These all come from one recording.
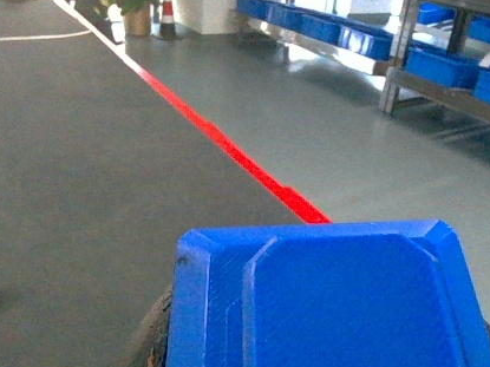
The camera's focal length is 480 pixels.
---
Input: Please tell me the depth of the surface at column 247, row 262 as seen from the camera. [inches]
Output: about 2.7 inches
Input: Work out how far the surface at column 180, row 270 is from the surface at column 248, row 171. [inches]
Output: about 27.1 inches
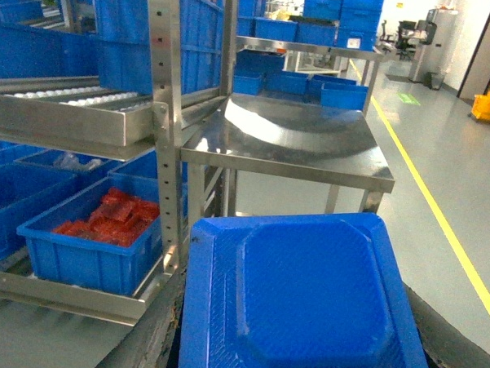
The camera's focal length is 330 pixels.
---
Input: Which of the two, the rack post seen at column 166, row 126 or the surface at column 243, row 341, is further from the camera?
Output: the rack post seen at column 166, row 126
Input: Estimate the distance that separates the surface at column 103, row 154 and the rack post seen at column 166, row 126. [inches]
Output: about 6.4 inches
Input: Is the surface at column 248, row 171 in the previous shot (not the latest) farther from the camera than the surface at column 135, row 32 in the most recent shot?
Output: no
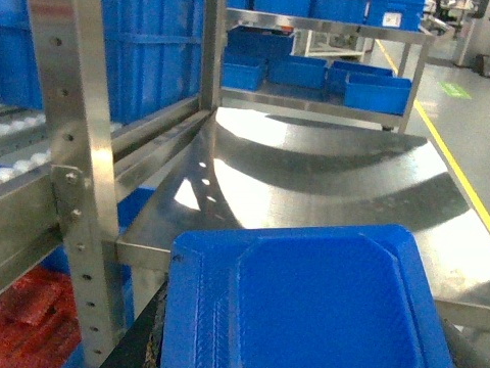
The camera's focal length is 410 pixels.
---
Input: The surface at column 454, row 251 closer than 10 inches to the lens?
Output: no
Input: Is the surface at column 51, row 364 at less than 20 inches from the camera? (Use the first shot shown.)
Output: yes
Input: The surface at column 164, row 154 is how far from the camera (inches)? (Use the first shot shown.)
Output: about 31.4 inches
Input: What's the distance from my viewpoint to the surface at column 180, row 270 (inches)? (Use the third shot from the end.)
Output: about 2.9 inches
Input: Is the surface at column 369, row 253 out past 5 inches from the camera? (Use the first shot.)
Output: no
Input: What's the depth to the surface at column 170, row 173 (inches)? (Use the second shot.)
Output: about 34.2 inches
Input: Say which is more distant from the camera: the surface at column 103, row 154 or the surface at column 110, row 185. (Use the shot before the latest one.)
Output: the surface at column 110, row 185
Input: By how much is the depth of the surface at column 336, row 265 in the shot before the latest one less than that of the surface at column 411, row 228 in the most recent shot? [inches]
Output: 23.0 inches
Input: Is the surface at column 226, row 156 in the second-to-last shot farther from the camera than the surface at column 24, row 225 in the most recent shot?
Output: yes
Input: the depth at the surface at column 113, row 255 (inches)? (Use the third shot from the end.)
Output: about 21.7 inches
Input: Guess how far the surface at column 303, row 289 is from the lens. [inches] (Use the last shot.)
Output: about 2.8 inches
